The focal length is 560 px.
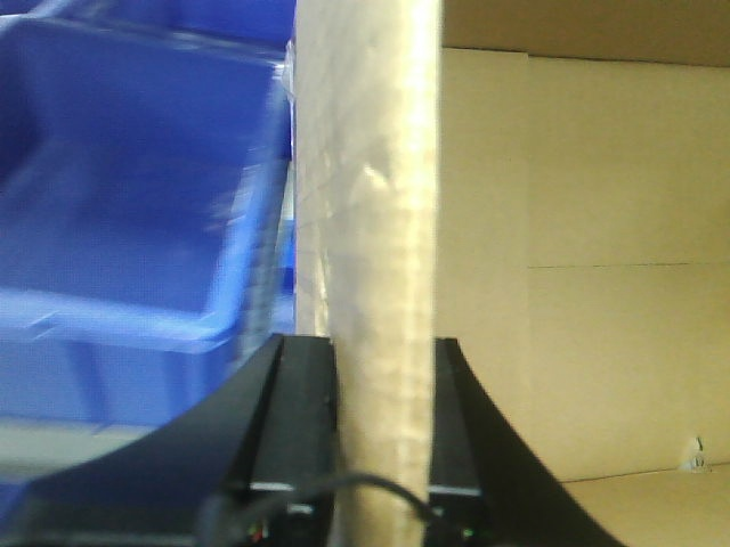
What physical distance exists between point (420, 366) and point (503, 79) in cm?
28.6

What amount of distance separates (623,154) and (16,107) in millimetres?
693

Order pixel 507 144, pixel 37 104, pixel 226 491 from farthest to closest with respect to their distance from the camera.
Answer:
pixel 37 104, pixel 507 144, pixel 226 491

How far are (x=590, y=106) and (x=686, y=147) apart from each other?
71 mm

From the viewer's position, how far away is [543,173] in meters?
0.339

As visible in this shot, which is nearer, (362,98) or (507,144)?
(362,98)

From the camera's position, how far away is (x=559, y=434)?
334mm

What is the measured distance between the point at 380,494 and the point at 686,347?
34.7 centimetres

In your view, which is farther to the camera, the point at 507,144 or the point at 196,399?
the point at 196,399

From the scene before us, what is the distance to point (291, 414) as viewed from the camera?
0.287 ft

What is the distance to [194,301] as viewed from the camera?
2.027 ft

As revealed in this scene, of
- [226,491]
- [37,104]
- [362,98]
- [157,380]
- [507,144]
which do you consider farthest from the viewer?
[37,104]

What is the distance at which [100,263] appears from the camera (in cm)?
63.1

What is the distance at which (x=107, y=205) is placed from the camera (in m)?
0.699

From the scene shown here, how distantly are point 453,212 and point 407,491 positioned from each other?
257mm

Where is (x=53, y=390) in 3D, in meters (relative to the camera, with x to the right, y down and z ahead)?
(-0.236, 0.113, 0.448)

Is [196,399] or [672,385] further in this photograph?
[196,399]

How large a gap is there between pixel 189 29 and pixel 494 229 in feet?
2.308

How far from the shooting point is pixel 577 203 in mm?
345

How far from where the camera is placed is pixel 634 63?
33.9 cm

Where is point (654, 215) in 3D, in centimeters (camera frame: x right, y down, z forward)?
(18.7, -2.0, 35.5)

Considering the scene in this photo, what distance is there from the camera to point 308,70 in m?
0.170

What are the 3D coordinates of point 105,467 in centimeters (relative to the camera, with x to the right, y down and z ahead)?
(-2.8, 2.5, 6.3)
